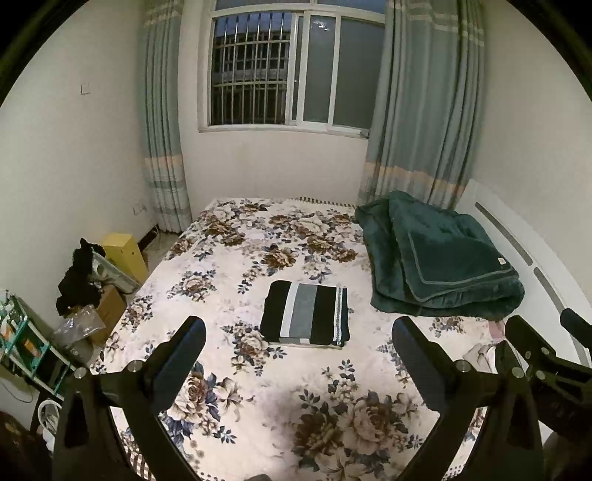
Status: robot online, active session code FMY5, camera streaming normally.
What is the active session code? The active session code is FMY5.
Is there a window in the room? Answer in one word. Yes
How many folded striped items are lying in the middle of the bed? There is one folded striped item in the middle of the bed.
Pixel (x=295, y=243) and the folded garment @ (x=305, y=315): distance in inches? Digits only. 18.7
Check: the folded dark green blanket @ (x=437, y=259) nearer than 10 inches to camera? no
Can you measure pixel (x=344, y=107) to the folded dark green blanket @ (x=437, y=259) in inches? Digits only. 49.2
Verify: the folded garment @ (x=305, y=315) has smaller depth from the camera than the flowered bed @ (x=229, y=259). yes
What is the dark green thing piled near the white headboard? It is a folded blanket.
